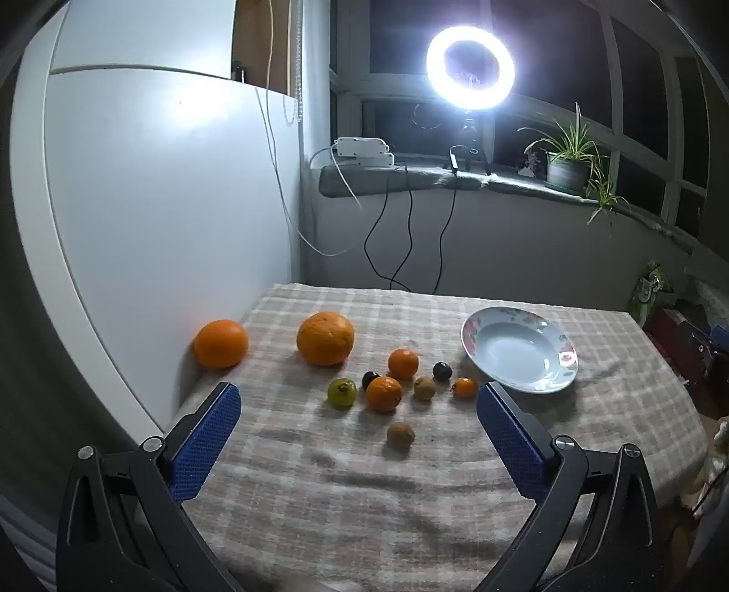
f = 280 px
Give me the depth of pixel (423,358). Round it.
14 inches
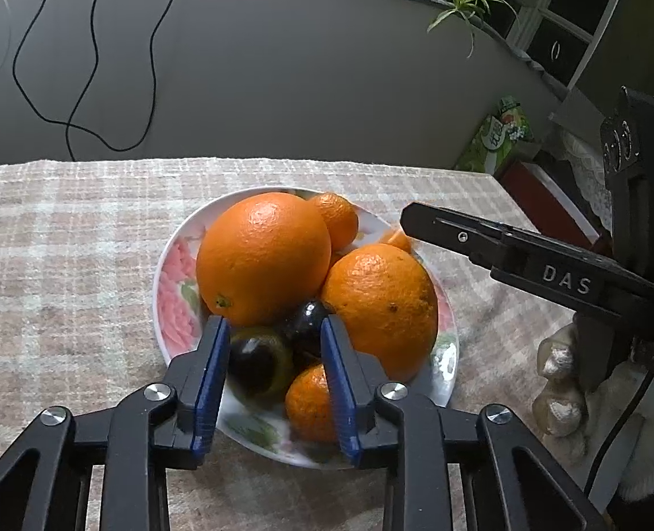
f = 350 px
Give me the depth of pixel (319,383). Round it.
5 inches
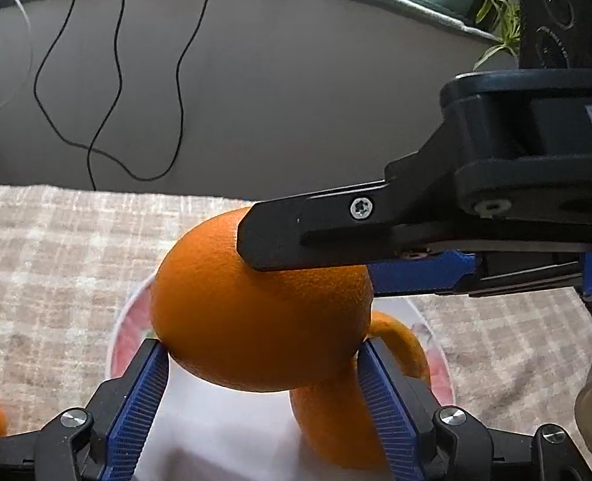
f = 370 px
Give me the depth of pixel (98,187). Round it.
20 inches
